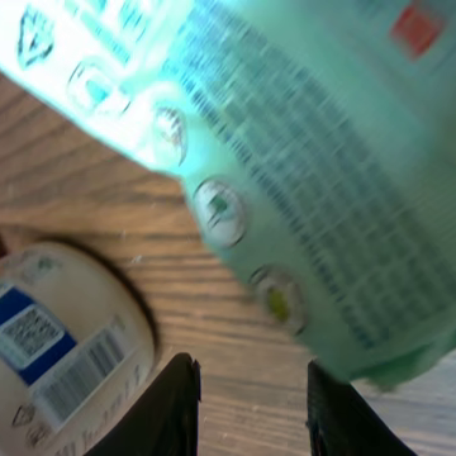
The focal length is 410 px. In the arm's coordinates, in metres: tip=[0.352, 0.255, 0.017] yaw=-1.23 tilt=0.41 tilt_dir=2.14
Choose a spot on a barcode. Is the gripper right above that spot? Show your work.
Barcode: at (66, 392)
Going straight down, the gripper lands at: (298, 310)
Gap right in the picture ≈ -0.054 m
Gap up in the picture ≈ -0.019 m
Picture right, in the arm's axes = (cos(yaw), sin(yaw)) = (cos(-1.23), sin(-1.23)) = (0.334, -0.942)
Picture up, in the arm's axes = (-sin(yaw), cos(yaw)) = (0.942, 0.334)
Move = gap right · picture right + gap up · picture up = -0.054 · (0.334, -0.942) + (-0.019) · (0.942, 0.334) = (-0.036, 0.045) m
New position = tip + move = (0.352, 0.255) + (-0.036, 0.045) = (0.316, 0.300) m
Distance to move = √((-0.036)² + 0.045²) = 0.058 m
Lined up (within 0.02 m)? 0.058 ≥ 0.02, so no
